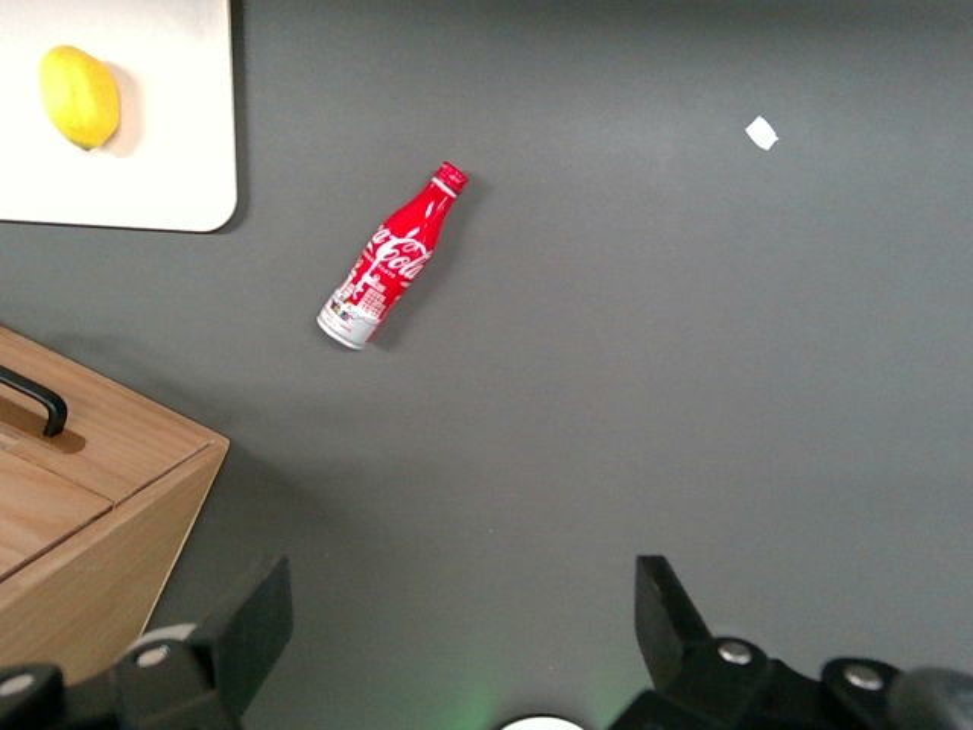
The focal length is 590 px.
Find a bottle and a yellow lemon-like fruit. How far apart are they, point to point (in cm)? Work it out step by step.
Bottle: pixel (403, 242), depth ≈ 51.0 cm
Yellow lemon-like fruit: pixel (79, 90), depth ≈ 49.1 cm
Gap across the image ≈ 30.0 cm
Depth gap = 51.0 − 49.1 = 1.9 cm
Total distance = √(gap across the image² + depth gap²) = √(30.0² + 1.9²) = 30.1 cm
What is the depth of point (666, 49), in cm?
52.6
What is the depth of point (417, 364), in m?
0.586
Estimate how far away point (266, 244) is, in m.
0.562
